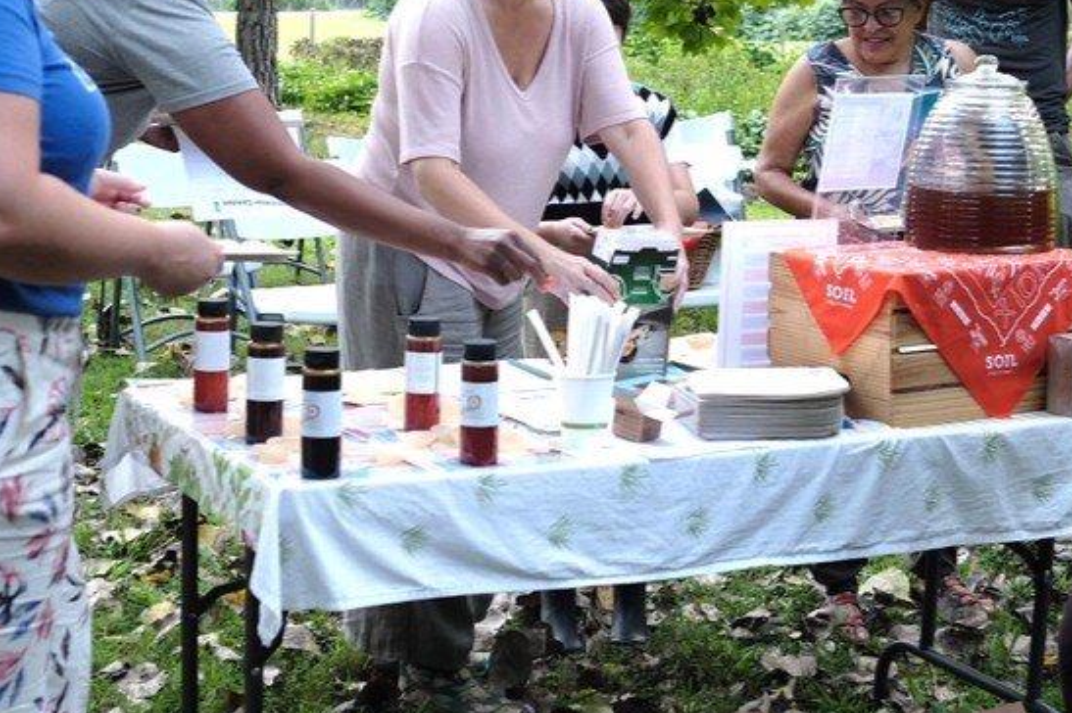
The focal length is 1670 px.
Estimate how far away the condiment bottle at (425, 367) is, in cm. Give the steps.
Endpoints: (424, 318), (422, 431)
Actual size ≈ 18.7 cm
Size in pixels = √((424 - 422)² + (431 - 318)²) = 113 px
Depth = focal length · actual size / size in pixels = 1670 · 18.7 / 113 = 276.4 cm
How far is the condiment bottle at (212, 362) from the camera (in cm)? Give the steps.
Endpoints: (214, 296), (211, 414)
Actual size ≈ 20.1 cm
Size in pixels = √((214 - 211)² + (414 - 296)²) = 118 px
Depth = focal length · actual size / size in pixels = 1670 · 20.1 / 118 = 284.5 cm
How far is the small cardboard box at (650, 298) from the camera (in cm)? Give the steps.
Endpoints: (637, 225), (637, 379)
Actual size ≈ 26.9 cm
Size in pixels = 379 - 225 = 154 px
Depth = focal length · actual size / size in pixels = 1670 · 26.9 / 154 = 291.7 cm
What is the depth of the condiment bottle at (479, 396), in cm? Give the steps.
Endpoints: (479, 341), (479, 467)
Actual size ≈ 19.2 cm
Size in pixels = 467 - 341 = 126 px
Depth = focal length · actual size / size in pixels = 1670 · 19.2 / 126 = 254.5 cm
